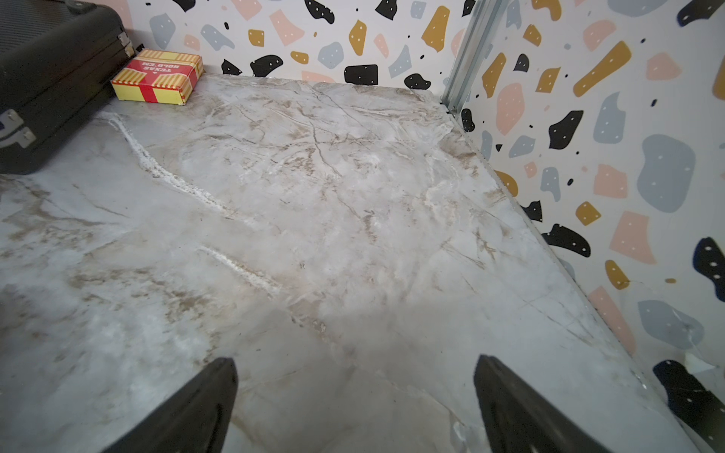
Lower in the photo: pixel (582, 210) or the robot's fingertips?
The robot's fingertips are lower in the photo.
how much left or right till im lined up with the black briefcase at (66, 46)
10.3 in to the left, more or less.
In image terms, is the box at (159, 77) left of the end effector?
Yes
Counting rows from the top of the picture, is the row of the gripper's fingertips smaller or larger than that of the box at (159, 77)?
The row number is larger for the gripper's fingertips.
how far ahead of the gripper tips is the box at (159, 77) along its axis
Roughly 10.2 in.
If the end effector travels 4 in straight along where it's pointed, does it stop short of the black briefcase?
Yes
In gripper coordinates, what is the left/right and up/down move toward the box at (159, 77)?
The gripper should go 8.9 in to the left and 3.9 in up.
